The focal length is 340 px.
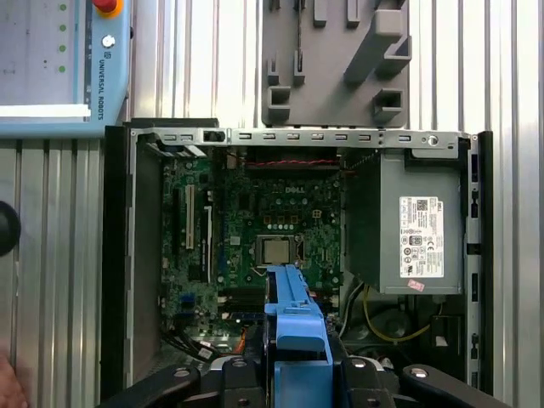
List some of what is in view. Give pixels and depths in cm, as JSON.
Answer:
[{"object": "bracket", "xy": [296, 314], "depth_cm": 14.4}, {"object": "control pendant", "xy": [59, 60], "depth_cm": 44.5}, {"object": "grey power supply box", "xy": [421, 229], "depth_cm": 32.1}, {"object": "motherboard", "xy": [263, 229], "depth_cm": 45.9}]

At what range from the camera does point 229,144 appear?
30.7 cm

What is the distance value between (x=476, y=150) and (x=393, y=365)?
264mm

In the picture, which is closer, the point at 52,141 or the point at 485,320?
the point at 485,320

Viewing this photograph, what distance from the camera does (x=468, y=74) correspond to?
1.596 ft

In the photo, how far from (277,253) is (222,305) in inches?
3.97

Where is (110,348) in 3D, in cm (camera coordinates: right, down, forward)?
(-14.5, 12.6, 30.1)

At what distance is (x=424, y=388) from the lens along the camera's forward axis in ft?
0.333

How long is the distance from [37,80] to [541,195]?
0.723 m

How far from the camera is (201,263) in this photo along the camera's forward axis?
38.9 cm

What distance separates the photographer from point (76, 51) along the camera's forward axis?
17.44 inches

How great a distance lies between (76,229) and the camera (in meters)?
0.474

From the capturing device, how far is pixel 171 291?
1.495 ft

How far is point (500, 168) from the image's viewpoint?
0.483 m

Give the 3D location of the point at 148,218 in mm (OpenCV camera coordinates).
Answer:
(-136, 11, 375)

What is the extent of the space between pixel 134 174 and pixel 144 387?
0.246 metres

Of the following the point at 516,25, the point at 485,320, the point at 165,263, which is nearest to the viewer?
the point at 485,320

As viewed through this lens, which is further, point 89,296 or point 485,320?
point 89,296
